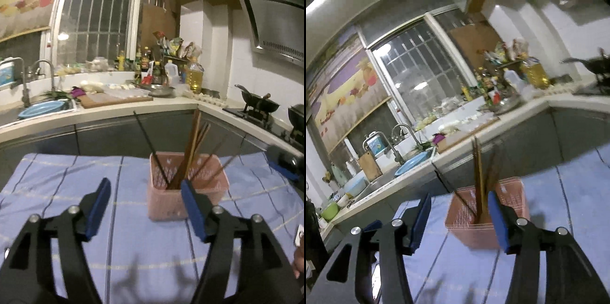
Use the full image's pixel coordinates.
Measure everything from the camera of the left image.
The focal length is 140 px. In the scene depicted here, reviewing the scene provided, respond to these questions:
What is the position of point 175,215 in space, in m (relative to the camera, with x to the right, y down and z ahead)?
(0.051, 0.136, 0.286)

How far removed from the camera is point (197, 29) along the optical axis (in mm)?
904

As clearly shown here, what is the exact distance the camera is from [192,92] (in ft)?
3.272

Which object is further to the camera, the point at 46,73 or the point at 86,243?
the point at 46,73

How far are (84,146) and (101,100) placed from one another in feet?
0.809

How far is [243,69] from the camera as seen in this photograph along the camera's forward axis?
936 millimetres

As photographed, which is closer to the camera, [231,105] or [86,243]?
[86,243]

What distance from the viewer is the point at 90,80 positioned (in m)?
0.906

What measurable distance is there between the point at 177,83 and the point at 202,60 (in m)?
0.379

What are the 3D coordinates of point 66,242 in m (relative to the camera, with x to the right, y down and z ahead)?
(-0.040, 0.043, 0.049)

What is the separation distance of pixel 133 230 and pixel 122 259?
0.068 meters

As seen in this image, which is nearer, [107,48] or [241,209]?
[241,209]

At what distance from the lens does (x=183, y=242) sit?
0.830ft

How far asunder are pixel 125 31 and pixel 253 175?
1.477 metres

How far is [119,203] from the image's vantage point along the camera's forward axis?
12.56 inches

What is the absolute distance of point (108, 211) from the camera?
294 mm

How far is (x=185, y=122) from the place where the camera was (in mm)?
917
